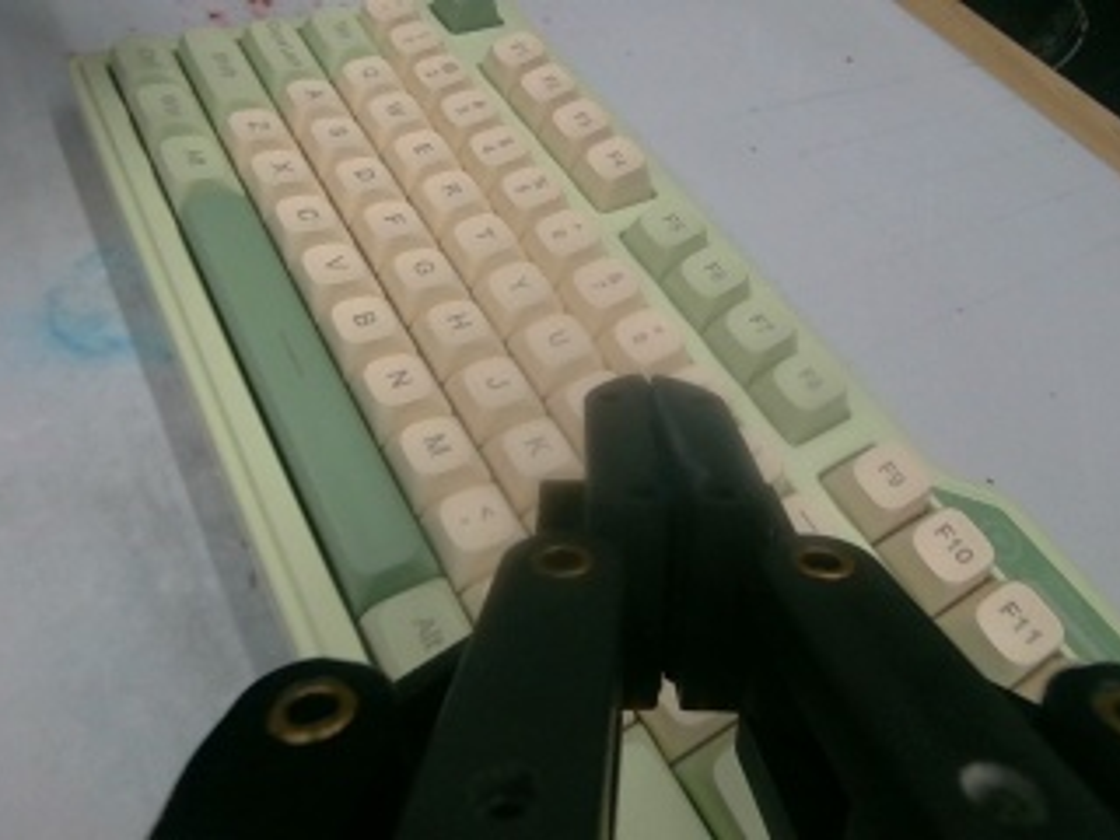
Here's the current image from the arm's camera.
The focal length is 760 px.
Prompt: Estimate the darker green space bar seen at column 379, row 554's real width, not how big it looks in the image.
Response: 0.6 inches

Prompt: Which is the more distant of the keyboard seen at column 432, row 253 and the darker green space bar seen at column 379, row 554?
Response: The keyboard lies farther out.

